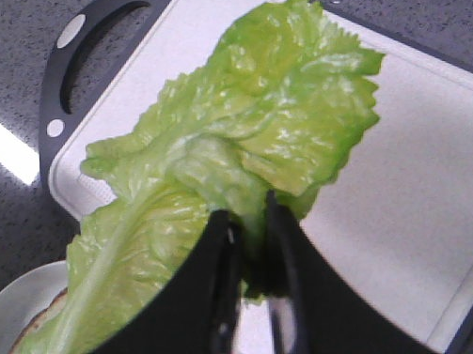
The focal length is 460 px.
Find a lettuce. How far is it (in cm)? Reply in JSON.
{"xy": [272, 115], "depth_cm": 13.1}
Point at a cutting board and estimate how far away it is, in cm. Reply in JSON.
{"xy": [418, 222], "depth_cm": 28.0}
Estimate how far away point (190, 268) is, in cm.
8.5
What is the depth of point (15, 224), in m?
0.367
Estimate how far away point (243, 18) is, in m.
0.147
